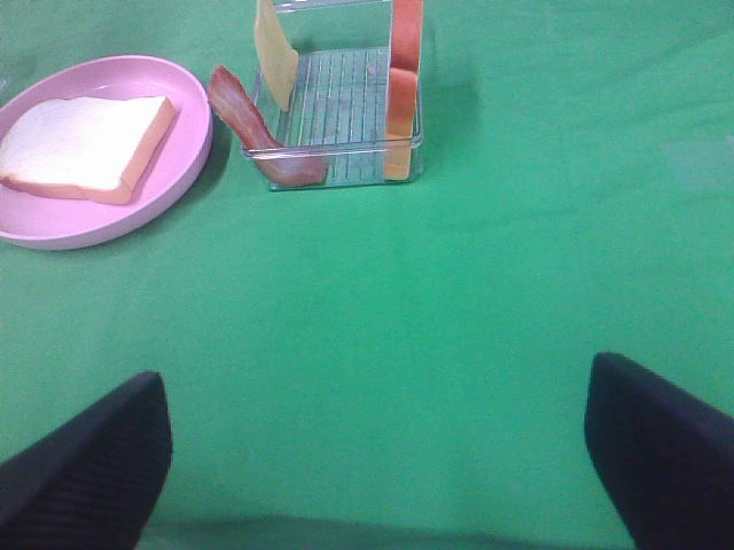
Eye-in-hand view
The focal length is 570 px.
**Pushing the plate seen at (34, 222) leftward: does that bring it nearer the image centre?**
no

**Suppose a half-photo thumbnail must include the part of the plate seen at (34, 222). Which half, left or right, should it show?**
left

